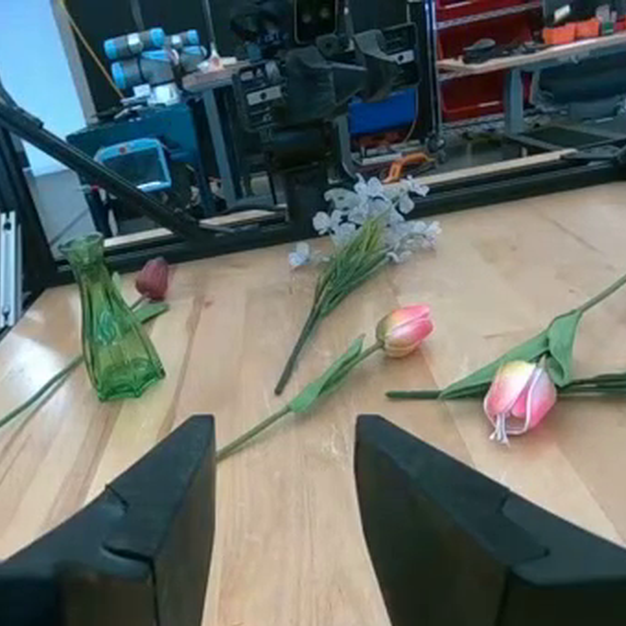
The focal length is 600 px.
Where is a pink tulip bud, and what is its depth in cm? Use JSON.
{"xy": [153, 273], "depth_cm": 66.3}
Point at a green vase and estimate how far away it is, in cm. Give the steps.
Location: (122, 359)
Opposite edges: (67, 244), (137, 397)
Size in the image = sqrt((137 - 67)^2 + (397 - 244)^2) = 168 px
Actual size: about 13.3 cm
Distance from the camera = focal length * actual size / size in the image = 600 * 13.3 / 168 = 47.5 cm
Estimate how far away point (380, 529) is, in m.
0.091
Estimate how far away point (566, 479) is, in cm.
30.6
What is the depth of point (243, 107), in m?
0.521
